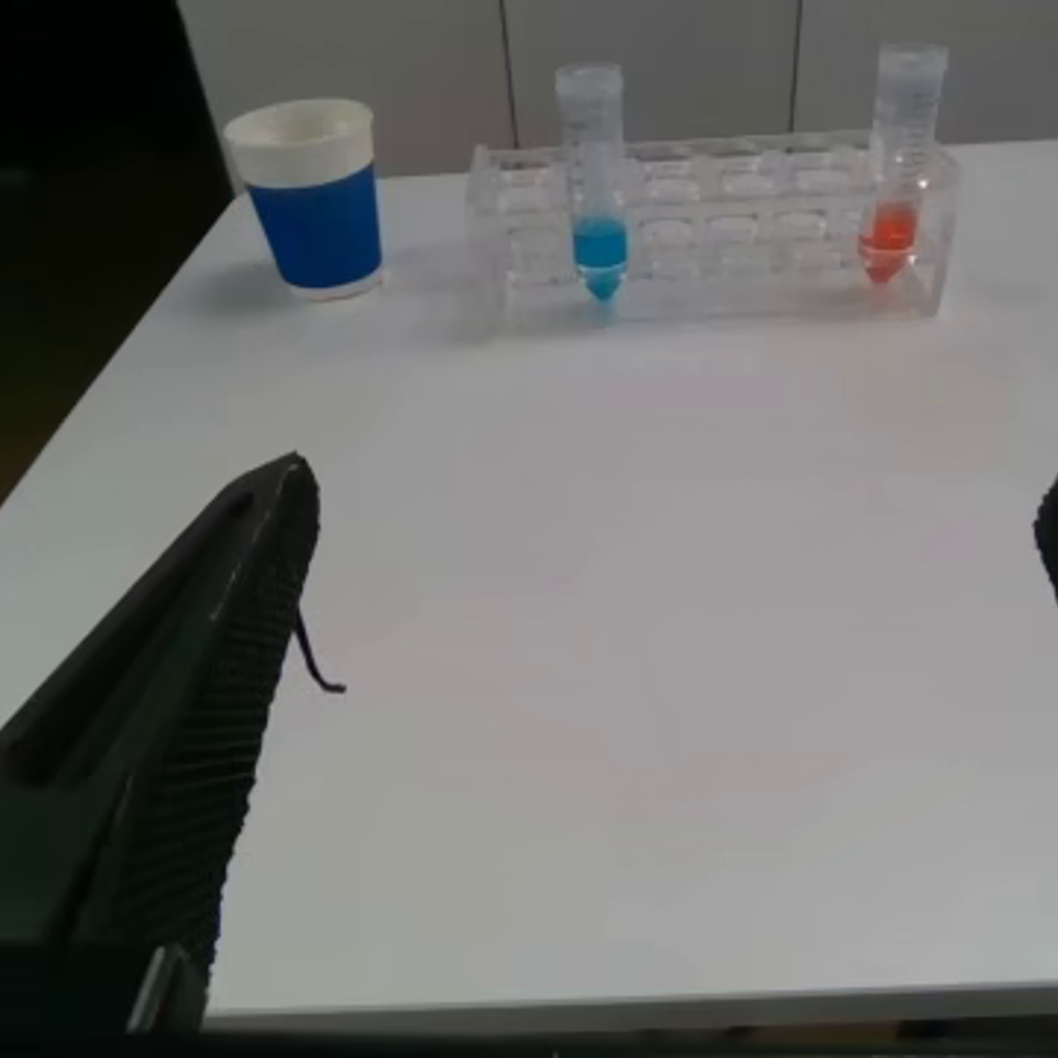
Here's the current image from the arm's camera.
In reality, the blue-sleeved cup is 6cm wide.
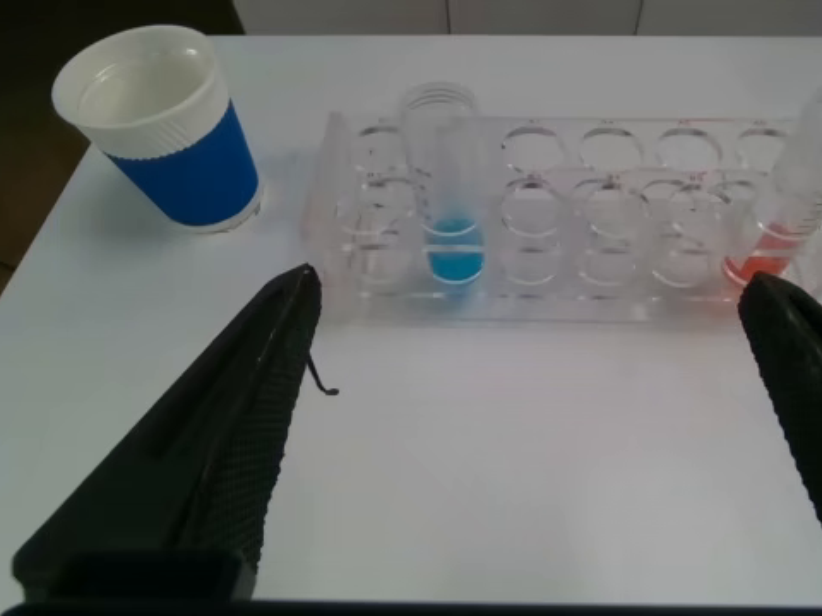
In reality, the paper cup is 7cm wide.
